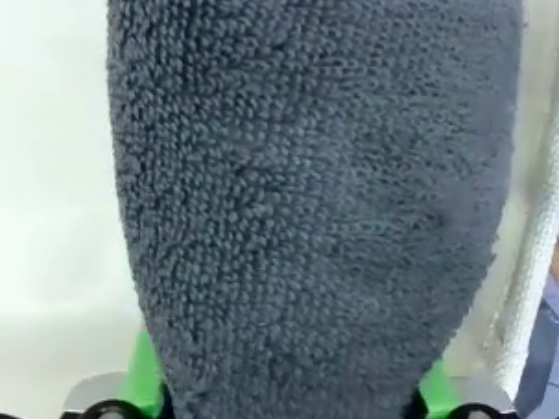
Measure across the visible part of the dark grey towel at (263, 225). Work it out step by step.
True span ≈ 5.7 cm
Edge pixels: (124, 225), (499, 225)
Apparent span = 499 − 124 = 375 px
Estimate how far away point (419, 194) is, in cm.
9.3
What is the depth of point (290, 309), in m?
0.094
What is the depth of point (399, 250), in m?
0.095
